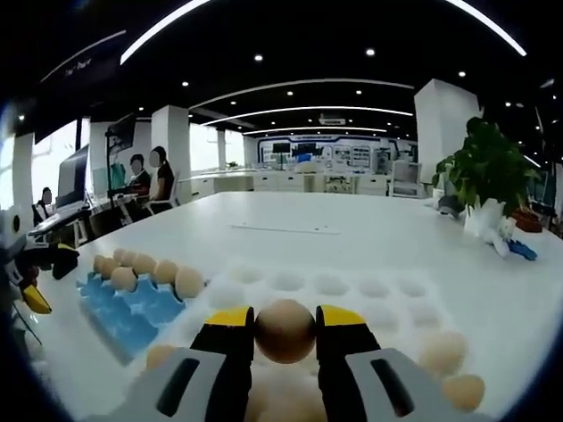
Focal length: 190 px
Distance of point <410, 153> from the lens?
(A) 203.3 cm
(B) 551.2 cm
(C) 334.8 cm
B
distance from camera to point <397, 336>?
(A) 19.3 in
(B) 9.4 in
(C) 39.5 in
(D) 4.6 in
D
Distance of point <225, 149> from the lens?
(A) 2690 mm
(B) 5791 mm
B
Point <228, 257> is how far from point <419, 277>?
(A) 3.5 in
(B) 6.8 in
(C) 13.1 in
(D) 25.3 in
C
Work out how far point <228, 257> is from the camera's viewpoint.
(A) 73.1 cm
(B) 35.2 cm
B
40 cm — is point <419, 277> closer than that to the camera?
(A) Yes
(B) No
A
